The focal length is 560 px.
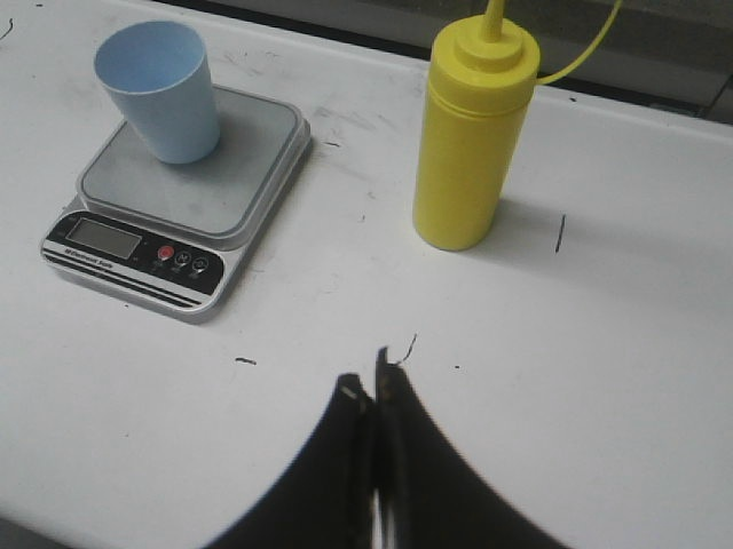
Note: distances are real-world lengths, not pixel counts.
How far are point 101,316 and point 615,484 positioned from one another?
1.203 feet

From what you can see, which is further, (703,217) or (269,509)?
(703,217)

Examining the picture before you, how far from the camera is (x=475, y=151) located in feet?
1.10

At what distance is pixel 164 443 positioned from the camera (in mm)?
367

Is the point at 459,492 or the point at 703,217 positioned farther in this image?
the point at 703,217

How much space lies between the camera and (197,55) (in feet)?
1.32

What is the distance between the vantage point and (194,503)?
1.140 ft

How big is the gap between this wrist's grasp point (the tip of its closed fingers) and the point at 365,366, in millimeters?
280

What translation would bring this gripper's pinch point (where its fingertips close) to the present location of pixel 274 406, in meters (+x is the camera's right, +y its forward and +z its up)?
(-0.063, 0.263, -0.066)

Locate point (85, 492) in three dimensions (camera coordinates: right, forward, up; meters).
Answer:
(-0.172, 0.351, -0.143)

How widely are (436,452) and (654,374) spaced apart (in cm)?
36.4

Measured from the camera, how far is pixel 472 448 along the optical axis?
0.36 m

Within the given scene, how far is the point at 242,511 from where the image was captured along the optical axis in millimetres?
345

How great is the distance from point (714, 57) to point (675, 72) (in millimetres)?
37

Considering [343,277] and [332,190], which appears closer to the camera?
[343,277]

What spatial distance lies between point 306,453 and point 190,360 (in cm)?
33.7

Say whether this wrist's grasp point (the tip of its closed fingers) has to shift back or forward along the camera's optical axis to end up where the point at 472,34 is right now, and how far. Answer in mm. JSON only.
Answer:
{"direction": "forward", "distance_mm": 196}

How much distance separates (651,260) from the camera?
438 millimetres

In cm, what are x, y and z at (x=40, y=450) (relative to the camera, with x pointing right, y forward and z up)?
(-20.7, 36.5, -12.1)

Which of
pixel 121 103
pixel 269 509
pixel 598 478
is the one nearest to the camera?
pixel 269 509

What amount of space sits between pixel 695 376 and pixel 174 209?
0.39m

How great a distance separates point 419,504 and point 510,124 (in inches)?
11.39

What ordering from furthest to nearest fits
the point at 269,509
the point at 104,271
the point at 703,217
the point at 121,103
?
the point at 703,217 > the point at 104,271 > the point at 121,103 > the point at 269,509

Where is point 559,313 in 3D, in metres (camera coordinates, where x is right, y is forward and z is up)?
(0.144, 0.414, -0.039)

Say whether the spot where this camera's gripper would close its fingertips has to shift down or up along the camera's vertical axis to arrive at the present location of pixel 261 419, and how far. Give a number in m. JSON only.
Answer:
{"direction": "down", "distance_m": 0.073}

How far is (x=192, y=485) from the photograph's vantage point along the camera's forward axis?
35.3cm

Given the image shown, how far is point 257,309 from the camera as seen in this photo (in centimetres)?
41.7
